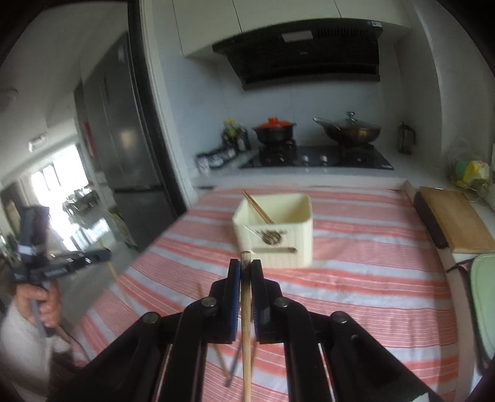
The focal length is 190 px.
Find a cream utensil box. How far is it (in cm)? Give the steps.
Position in the image: (284, 243)
Edges: (235, 231), (312, 230)
Apparent size = sqrt((312 - 235)^2 + (231 - 230)^2) = 77 px
Real size ≈ 15.3 cm
Distance from the camera = focal length * real size / apparent size = 190 * 15.3 / 77 = 37.8 cm
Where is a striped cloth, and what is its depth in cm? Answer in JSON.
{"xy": [377, 268], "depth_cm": 32.9}
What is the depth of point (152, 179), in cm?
102.7
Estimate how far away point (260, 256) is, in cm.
40.7
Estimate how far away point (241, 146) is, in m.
1.252
